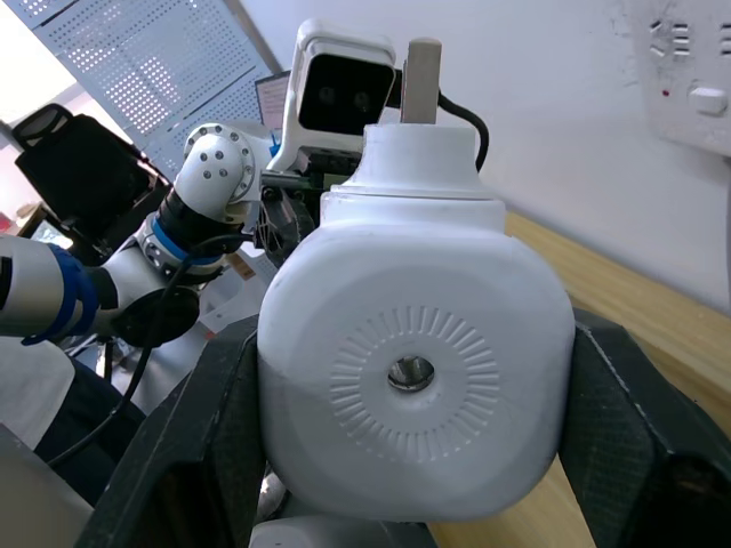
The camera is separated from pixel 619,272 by 41.8 cm.
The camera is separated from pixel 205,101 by 117.0 cm.
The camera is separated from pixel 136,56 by 108.0 cm.
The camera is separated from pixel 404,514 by 8.2 cm.
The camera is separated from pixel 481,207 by 8.1 cm.
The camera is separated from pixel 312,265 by 7.6 cm.
